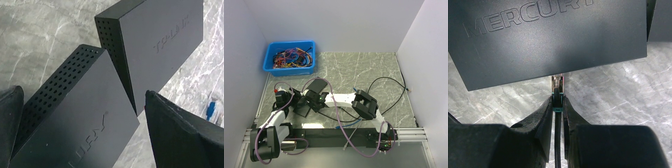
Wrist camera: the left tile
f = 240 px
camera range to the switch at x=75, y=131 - 16.0 centimetres
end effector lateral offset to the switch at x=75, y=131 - 0.5 centimetres to the left
